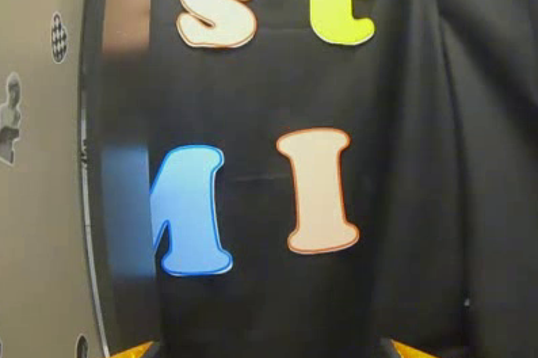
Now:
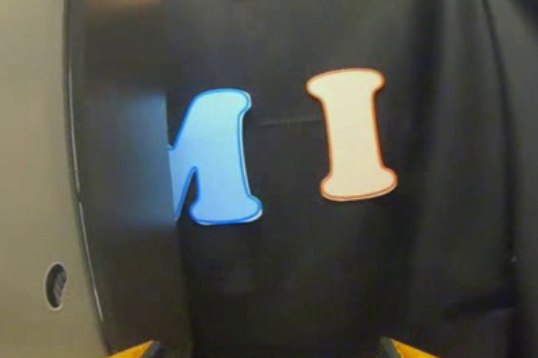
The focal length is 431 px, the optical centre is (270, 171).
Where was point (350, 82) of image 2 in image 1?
[317, 141]
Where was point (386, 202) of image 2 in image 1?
[349, 255]
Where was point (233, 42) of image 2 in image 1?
[208, 97]
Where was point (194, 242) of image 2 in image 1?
[169, 291]
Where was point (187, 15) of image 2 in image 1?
[165, 67]
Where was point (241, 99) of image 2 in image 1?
[214, 156]
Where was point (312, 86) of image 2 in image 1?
[281, 144]
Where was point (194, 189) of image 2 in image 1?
[166, 241]
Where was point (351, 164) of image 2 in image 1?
[317, 219]
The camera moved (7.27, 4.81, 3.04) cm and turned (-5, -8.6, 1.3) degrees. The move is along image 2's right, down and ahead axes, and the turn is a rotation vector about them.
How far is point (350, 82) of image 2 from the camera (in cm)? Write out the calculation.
Same point in image 1: (317, 141)
Lens distortion: too large to triangulate
Depth: about 87.5 cm
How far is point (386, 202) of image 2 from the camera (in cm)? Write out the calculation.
Same point in image 1: (349, 255)
Lens distortion: too large to triangulate
Depth: about 87.9 cm
